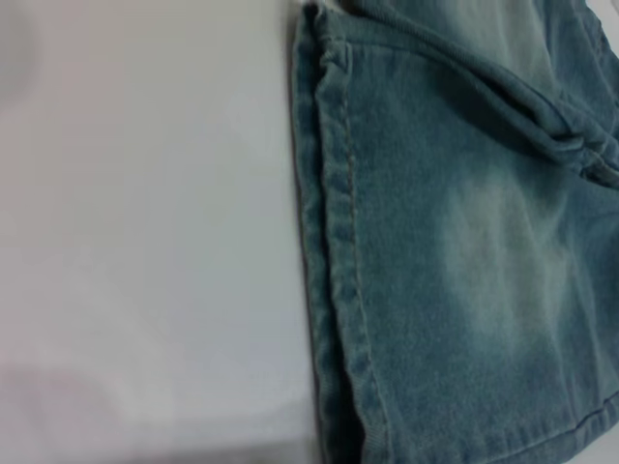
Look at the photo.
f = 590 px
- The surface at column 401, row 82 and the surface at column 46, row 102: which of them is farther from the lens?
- the surface at column 401, row 82
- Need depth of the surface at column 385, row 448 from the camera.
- around 0.201 m
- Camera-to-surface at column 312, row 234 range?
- around 0.200 m
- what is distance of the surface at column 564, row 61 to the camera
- around 0.423 m
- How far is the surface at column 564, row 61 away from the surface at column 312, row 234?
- around 0.313 m
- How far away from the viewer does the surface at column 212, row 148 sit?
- around 0.173 m
